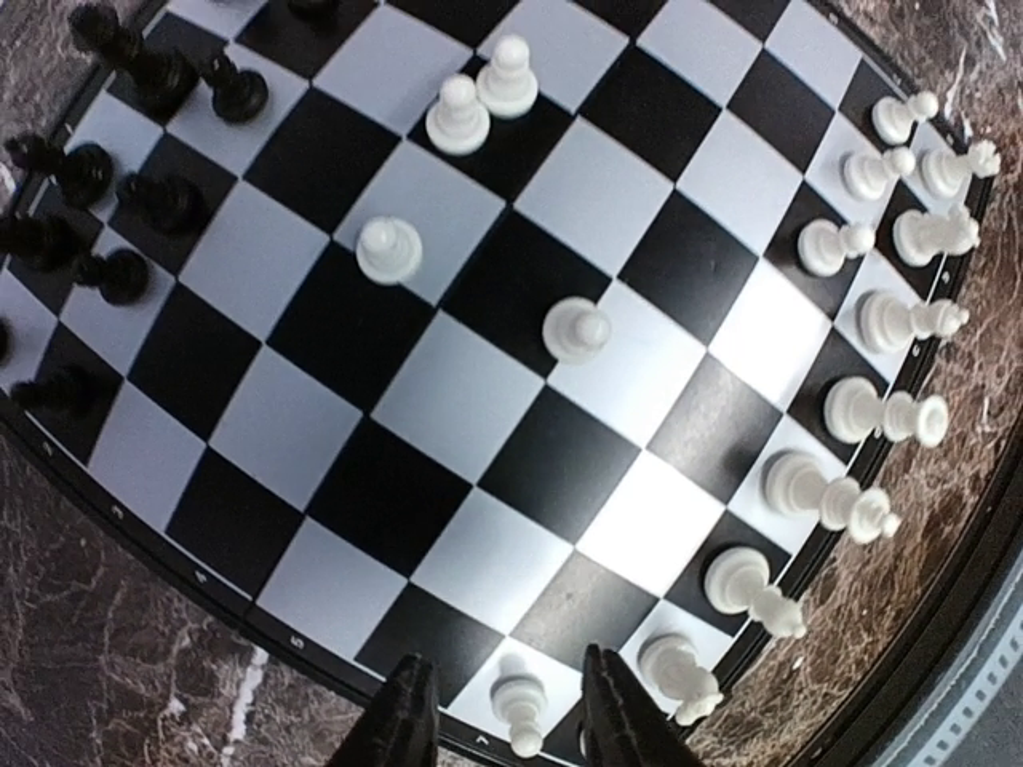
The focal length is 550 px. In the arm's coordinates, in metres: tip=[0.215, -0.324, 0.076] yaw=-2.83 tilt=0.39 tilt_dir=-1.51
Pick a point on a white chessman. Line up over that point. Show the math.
White chessman: pixel (796, 488)
Where the gripper would land: (491, 582)
Error right in the image ≈ 0.083 m
Error up in the image ≈ 0.023 m
Image right, in the arm's axes = (cos(yaw), sin(yaw)) = (cos(-2.83), sin(-2.83)) = (-0.952, -0.307)
Image up, in the arm's axes = (-sin(yaw), cos(yaw)) = (0.307, -0.952)
Move = error right * image right + error up * image up = 0.083 * (-0.952, -0.307) + 0.023 * (0.307, -0.952) = (-0.072, -0.047) m
Target = tip + move = (0.215, -0.324) + (-0.072, -0.047) = (0.143, -0.371) m
Distance to move = sqrt((-0.072)^2 + (-0.047)^2) = 0.086 m
Already lined up (within 0.02 m)? 0.086 >= 0.02, so no
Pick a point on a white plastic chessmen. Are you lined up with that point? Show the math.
White plastic chessmen: pixel (737, 584)
Where the gripper would land: (491, 582)
Error right in the image ≈ 0.066 m
Error up in the image ≈ -0.003 m
Image right, in the arm's axes = (cos(yaw), sin(yaw)) = (cos(-2.83), sin(-2.83)) = (-0.952, -0.307)
Image up, in the arm's axes = (-sin(yaw), cos(yaw)) = (0.307, -0.952)
Move = error right * image right + error up * image up = 0.066 * (-0.952, -0.307) + (-0.003) * (0.307, -0.952) = (-0.064, -0.017) m
Target = tip + move = (0.215, -0.324) + (-0.064, -0.017) = (0.151, -0.341) m
Distance to move = sqrt((-0.064)^2 + (-0.017)^2) = 0.066 m
Lined up (within 0.02 m)? 0.066 >= 0.02, so no
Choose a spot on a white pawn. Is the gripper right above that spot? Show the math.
White pawn: pixel (456, 120)
Where the gripper would land: (491, 582)
Error right in the image ≈ -0.007 m
Error up in the image ≈ 0.116 m
Image right, in the arm's axes = (cos(yaw), sin(yaw)) = (cos(-2.83), sin(-2.83)) = (-0.952, -0.307)
Image up, in the arm's axes = (-sin(yaw), cos(yaw)) = (0.307, -0.952)
Move = error right * image right + error up * image up = -0.007 * (-0.952, -0.307) + 0.116 * (0.307, -0.952) = (0.042, -0.108) m
Target = tip + move = (0.215, -0.324) + (0.042, -0.108) = (0.257, -0.432) m
Distance to move = sqrt(0.042^2 + (-0.108)^2) = 0.116 m
Lined up (within 0.02 m)? 0.116 >= 0.02, so no
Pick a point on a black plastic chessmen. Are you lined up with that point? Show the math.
Black plastic chessmen: pixel (83, 171)
Where the gripper would land: (491, 582)
Error right in the image ≈ -0.111 m
Error up in the image ≈ 0.115 m
Image right, in the arm's axes = (cos(yaw), sin(yaw)) = (cos(-2.83), sin(-2.83)) = (-0.952, -0.307)
Image up, in the arm's axes = (-sin(yaw), cos(yaw)) = (0.307, -0.952)
Move = error right * image right + error up * image up = -0.111 * (-0.952, -0.307) + 0.115 * (0.307, -0.952) = (0.141, -0.075) m
Target = tip + move = (0.215, -0.324) + (0.141, -0.075) = (0.356, -0.399) m
Distance to move = sqrt(0.141^2 + (-0.075)^2) = 0.160 m
Lined up (within 0.02 m)? 0.160 >= 0.02, so no
